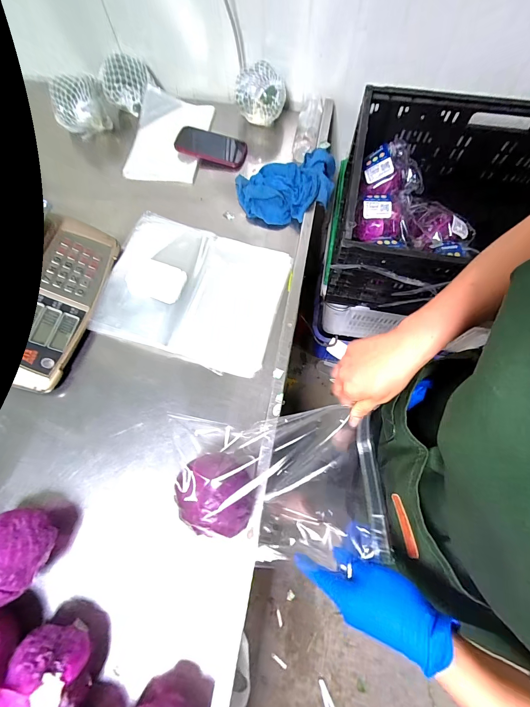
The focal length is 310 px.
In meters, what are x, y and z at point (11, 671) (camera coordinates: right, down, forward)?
(-0.307, 0.385, 0.378)

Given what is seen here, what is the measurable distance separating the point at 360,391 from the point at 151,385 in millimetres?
378

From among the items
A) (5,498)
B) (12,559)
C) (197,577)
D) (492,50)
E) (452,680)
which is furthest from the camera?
(492,50)

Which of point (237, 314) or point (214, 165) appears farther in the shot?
point (214, 165)

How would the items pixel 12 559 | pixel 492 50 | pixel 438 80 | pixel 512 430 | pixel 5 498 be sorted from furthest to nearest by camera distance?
pixel 438 80
pixel 492 50
pixel 5 498
pixel 12 559
pixel 512 430

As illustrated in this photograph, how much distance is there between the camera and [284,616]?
1.080 m

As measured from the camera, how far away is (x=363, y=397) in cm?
38.5

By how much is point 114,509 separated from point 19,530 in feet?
0.426

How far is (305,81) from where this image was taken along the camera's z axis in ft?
2.588

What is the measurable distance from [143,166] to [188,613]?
913 mm

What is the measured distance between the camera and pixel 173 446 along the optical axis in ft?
1.776

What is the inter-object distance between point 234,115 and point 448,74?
0.559 meters

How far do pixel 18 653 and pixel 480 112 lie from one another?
1198 millimetres

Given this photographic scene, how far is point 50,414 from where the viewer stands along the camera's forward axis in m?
0.559

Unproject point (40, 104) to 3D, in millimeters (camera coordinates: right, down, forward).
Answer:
(-532, -590, 738)

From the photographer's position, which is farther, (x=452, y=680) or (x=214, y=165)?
(x=214, y=165)

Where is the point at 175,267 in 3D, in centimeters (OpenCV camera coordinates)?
(-17.4, -16.9, 61.1)

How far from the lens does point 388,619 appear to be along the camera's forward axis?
296 mm

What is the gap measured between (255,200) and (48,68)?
692 mm

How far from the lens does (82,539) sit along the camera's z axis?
50.7cm

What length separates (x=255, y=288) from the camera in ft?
2.094

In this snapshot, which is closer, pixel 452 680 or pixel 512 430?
pixel 512 430

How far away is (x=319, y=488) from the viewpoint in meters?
0.461
